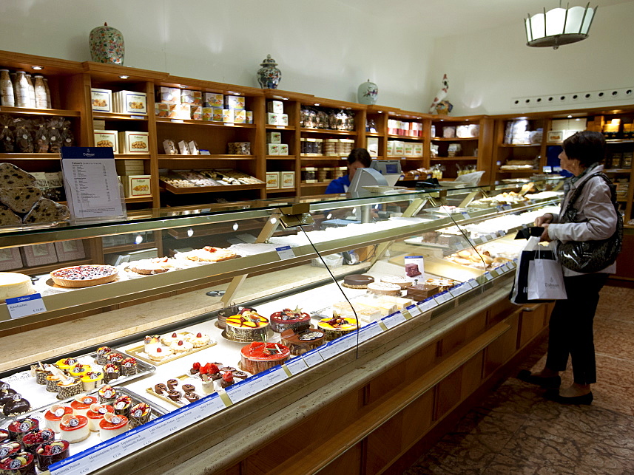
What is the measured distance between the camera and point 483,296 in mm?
3420

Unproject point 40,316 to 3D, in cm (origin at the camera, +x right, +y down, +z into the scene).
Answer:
(-86, 25, 143)

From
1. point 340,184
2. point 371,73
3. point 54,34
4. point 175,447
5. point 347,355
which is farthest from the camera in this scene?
point 371,73

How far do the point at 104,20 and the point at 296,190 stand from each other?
297cm

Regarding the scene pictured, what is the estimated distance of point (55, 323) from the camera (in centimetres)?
229

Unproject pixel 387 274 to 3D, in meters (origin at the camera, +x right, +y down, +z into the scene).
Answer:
(0.48, 0.26, 3.25)

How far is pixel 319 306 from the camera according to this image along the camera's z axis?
2731mm

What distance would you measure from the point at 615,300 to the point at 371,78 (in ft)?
16.3

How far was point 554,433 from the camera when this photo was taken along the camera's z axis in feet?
10.3

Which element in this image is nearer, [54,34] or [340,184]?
[54,34]

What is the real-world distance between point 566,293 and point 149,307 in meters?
2.85

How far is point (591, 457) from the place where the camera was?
289cm

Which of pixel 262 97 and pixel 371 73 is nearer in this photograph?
pixel 262 97

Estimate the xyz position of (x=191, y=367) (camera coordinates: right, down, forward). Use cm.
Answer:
(-54, 56, 201)

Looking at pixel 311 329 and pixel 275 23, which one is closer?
pixel 311 329

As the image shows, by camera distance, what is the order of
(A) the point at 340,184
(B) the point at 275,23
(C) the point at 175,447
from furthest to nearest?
(B) the point at 275,23, (A) the point at 340,184, (C) the point at 175,447

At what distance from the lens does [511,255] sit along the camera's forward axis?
4273 mm

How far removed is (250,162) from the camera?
594 cm

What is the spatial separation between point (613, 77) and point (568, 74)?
2.16 ft

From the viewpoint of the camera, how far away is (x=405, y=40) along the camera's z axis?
869 centimetres

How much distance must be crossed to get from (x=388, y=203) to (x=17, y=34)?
3.64 m

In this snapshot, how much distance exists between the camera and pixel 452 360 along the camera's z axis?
284 centimetres

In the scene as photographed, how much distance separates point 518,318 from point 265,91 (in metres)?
3.78
